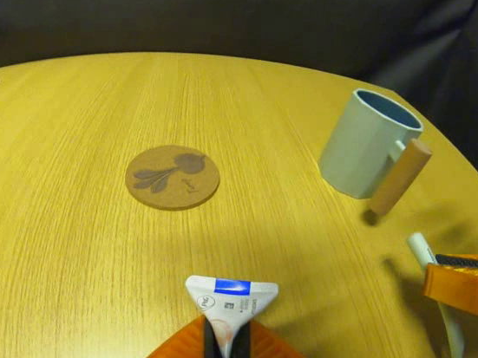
Q: Quick check: width of the round brown cork coaster?
A: Around 8.0 centimeters.
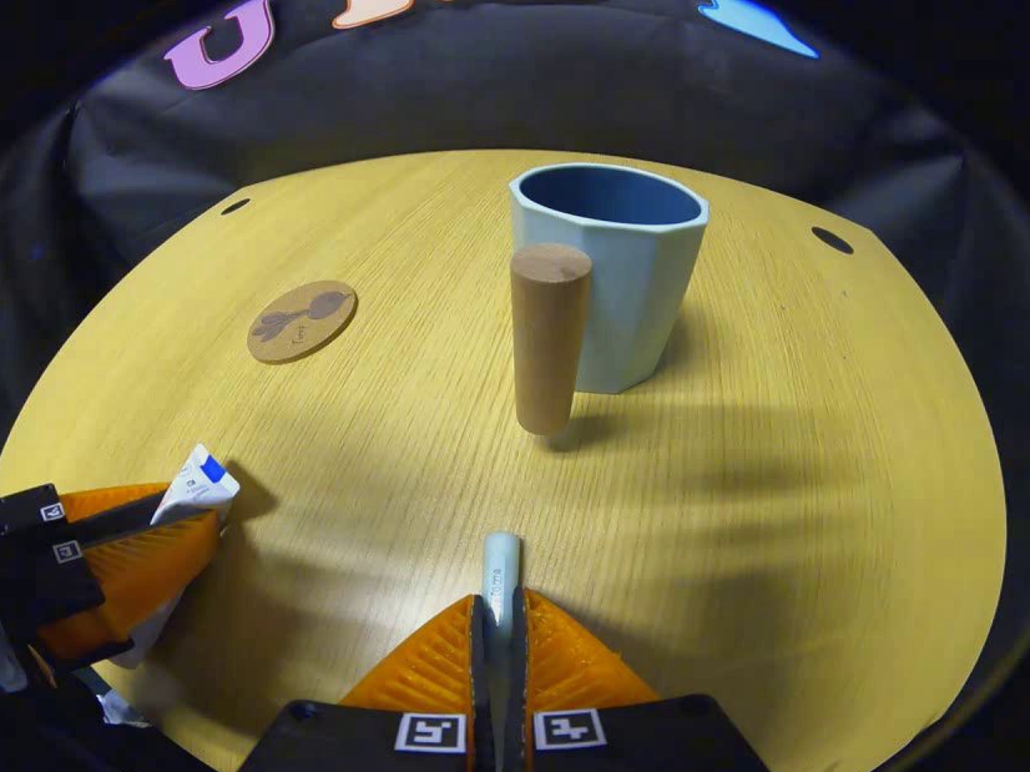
Q: Quick check: width of the wooden handle?
A: Around 2.1 centimeters.
